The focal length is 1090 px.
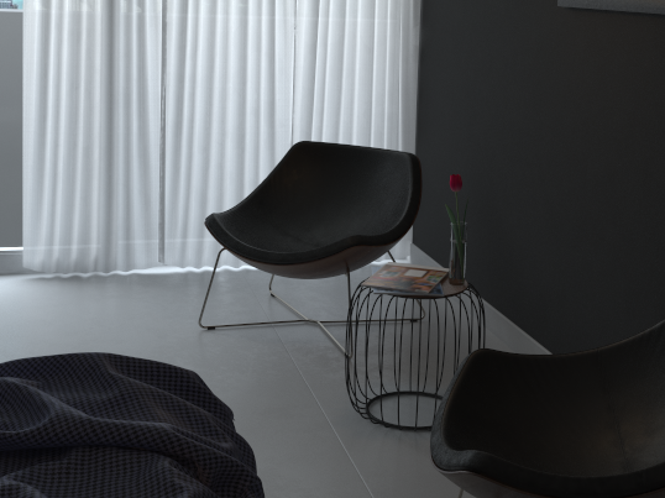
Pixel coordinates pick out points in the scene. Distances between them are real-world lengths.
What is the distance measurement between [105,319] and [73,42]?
4.14 feet

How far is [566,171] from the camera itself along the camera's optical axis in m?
3.75

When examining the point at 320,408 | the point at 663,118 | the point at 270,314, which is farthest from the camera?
the point at 270,314

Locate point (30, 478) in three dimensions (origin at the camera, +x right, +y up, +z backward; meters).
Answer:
(-0.49, -0.37, -1.88)

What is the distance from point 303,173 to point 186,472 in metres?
2.91

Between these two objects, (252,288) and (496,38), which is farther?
(252,288)

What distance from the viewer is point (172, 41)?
16.5 feet

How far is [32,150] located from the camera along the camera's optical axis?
5.00m

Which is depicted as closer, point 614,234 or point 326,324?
point 614,234

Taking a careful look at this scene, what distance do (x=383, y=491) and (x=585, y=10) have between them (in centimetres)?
166

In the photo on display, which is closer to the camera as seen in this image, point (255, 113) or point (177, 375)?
point (177, 375)

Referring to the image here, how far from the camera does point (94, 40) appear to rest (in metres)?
4.91

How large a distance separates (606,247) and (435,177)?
1.70 m

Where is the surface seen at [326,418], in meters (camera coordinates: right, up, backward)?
(-0.01, -0.53, -3.61)

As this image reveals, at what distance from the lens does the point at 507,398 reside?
110 inches

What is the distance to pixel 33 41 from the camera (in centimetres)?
489

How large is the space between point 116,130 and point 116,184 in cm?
25

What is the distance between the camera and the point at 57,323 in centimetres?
449

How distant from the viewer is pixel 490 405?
277 cm

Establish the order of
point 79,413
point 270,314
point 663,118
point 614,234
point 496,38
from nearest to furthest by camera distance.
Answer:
point 79,413 < point 663,118 < point 614,234 < point 496,38 < point 270,314

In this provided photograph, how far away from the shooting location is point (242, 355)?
13.7 ft

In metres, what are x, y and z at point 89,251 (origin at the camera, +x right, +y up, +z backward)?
(-1.11, 0.00, -5.14)

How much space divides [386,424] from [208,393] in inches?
53.6
